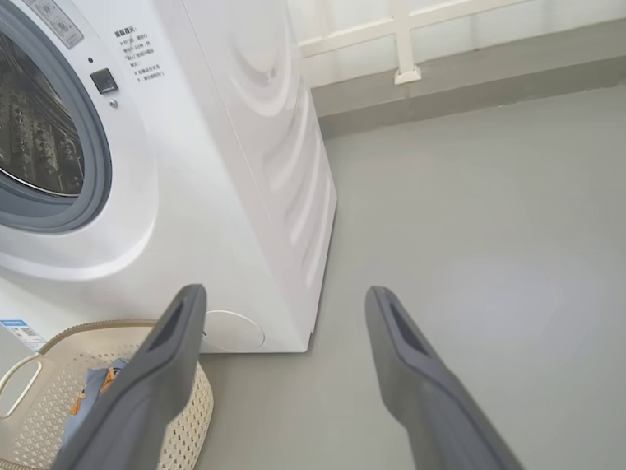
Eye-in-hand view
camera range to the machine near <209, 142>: 0.41 meters.
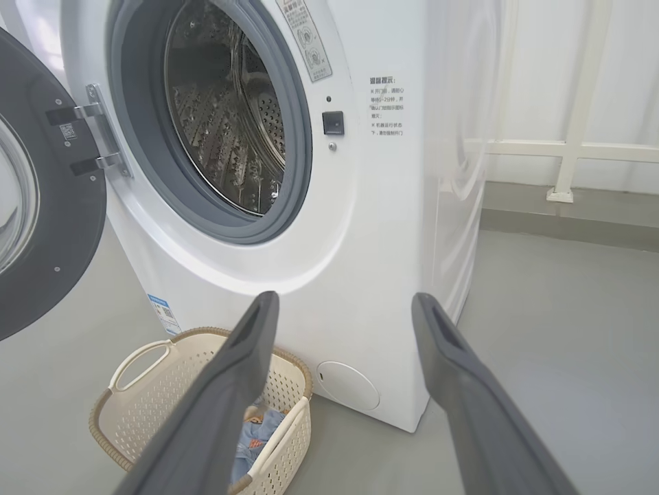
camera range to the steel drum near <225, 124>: 0.77 meters.
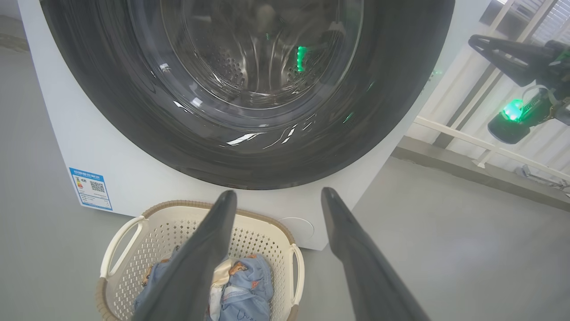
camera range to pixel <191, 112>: 0.35 meters.
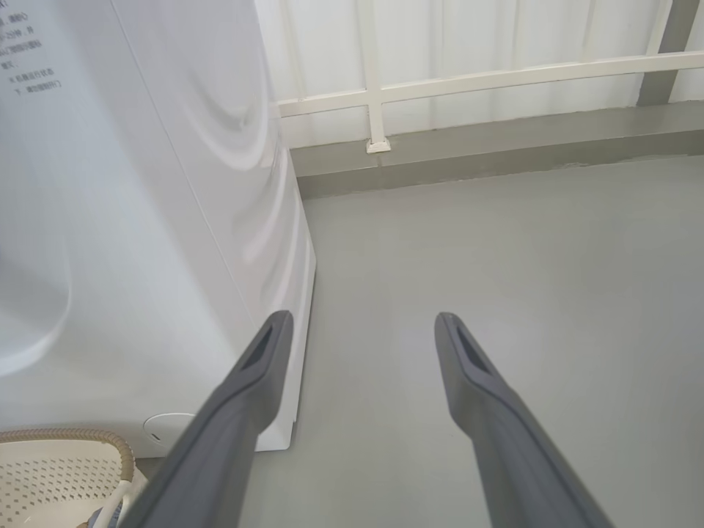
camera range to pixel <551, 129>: 1.13 meters.
